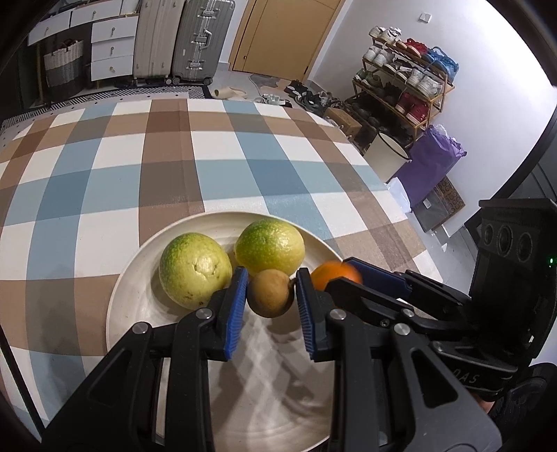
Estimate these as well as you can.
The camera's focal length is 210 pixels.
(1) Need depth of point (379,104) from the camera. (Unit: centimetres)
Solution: 152.8 centimetres, roughly.
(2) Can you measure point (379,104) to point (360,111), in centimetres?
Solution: The distance is about 21.3 centimetres.
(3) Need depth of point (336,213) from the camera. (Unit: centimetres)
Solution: Approximately 30.1 centimetres.
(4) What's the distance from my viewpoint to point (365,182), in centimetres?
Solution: Looks like 38.7 centimetres.
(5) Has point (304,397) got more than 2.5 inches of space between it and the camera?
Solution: yes
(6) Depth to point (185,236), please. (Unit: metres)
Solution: Point (185,236) sits about 0.145 metres away.
